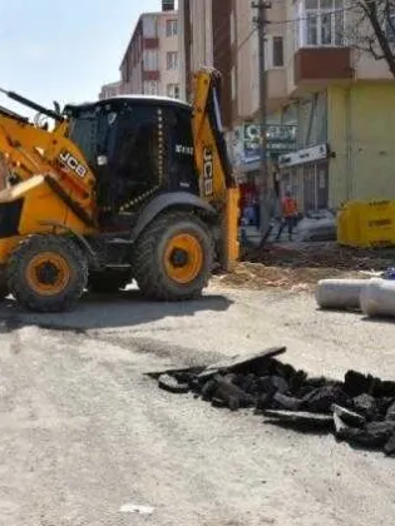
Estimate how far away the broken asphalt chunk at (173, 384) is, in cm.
762.5
